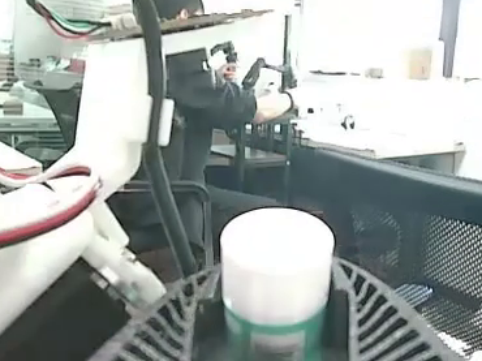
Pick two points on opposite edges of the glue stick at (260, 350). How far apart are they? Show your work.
Real span ~ 1.9 cm
Endpoints: (227, 348), (321, 355)
Span in the image = sqrt((321 - 227)**2 + (355 - 348)**2) = 94 px
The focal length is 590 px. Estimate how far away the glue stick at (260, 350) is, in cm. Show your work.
Depth = focal length * real span / span in the image = 590 * 1.9 / 94 = 11.9 cm
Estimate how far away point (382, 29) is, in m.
2.470
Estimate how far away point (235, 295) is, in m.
0.111
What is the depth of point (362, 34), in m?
2.552
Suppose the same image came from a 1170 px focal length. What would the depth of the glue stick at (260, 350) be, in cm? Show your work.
Depth = focal length * real span / span in the image = 1170 * 1.9 / 94 = 23.6 cm
